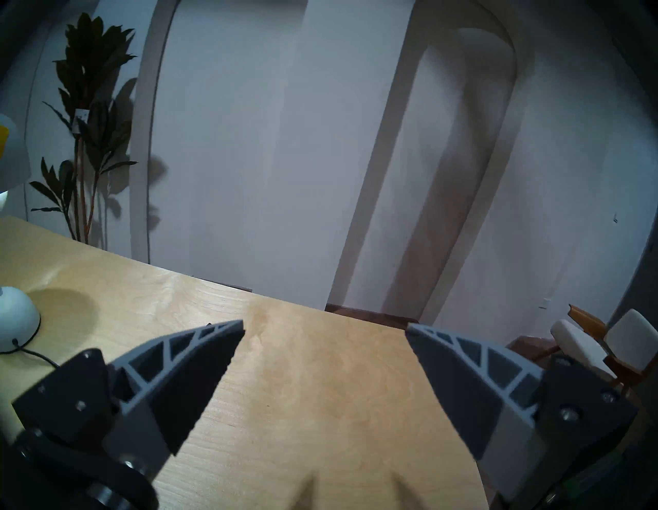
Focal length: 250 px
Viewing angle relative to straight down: 66 deg
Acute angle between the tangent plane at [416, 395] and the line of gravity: 90 deg
